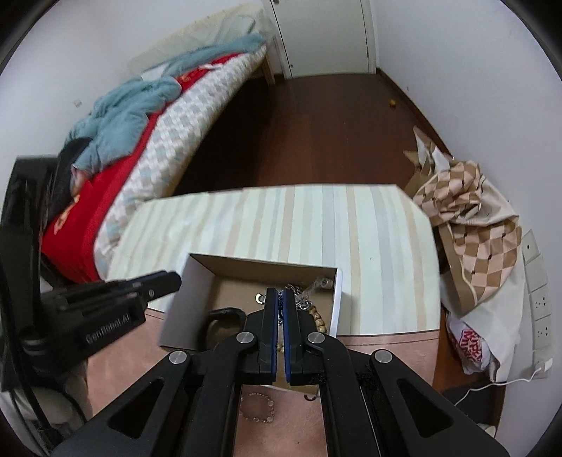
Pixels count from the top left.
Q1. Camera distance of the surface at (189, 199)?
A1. roughly 402 millimetres

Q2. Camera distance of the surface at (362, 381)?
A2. roughly 63 millimetres

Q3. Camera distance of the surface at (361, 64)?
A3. roughly 1491 millimetres

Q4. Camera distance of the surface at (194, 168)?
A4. roughly 1229 millimetres

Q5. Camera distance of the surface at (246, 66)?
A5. roughly 1002 millimetres

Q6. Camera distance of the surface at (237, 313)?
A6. roughly 241 millimetres

